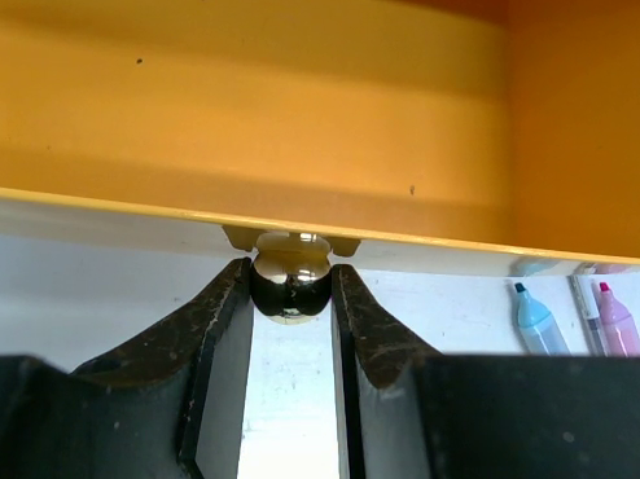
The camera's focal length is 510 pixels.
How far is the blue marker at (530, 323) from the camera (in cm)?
32.1
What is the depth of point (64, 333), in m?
0.235
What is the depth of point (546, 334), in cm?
30.9
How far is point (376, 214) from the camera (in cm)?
18.8
